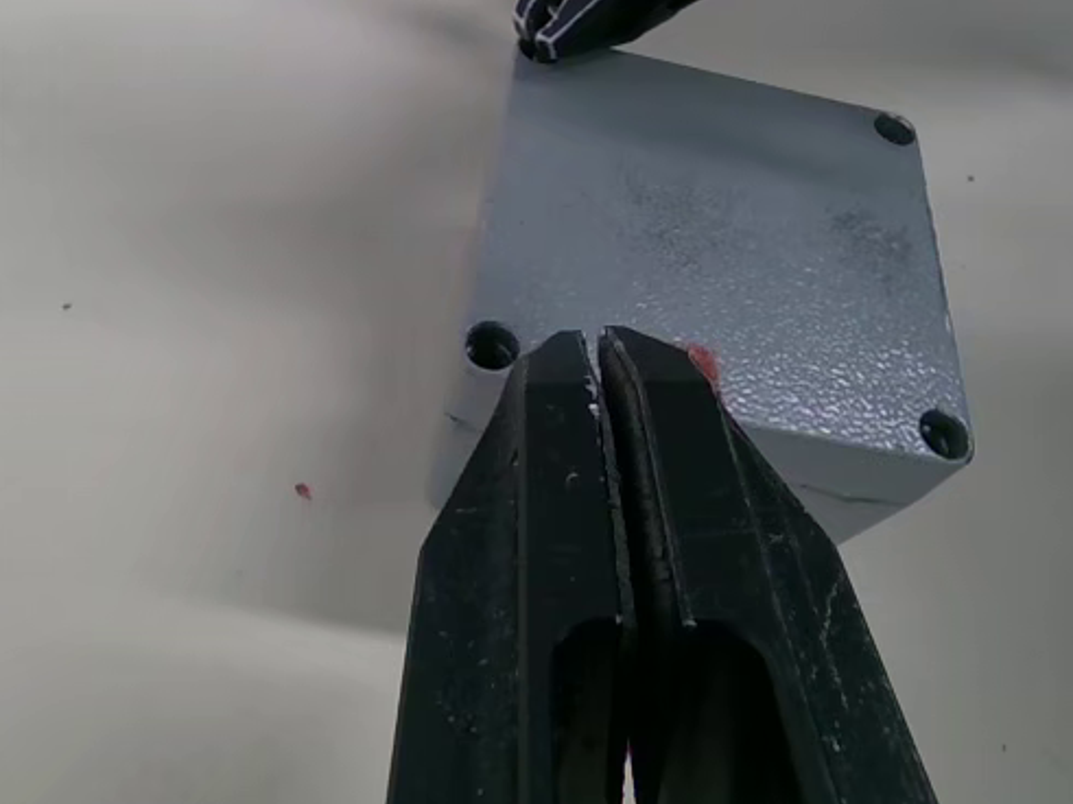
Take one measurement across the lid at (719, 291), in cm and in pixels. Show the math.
True size ≈ 7.4 cm
Edge pixels: (476, 233), (956, 348)
Size in the image = √((956 - 476)² + (348 - 233)²) = 494 px
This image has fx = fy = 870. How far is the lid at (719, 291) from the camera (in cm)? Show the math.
Depth = focal length · true size / size in the image = 870 · 7.4 / 494 = 13.0 cm
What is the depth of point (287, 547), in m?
0.153
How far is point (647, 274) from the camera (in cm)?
12.8
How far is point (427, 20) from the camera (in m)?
0.240
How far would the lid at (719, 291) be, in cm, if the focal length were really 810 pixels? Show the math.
Depth = focal length · true size / size in the image = 810 · 7.4 / 494 = 12.1 cm
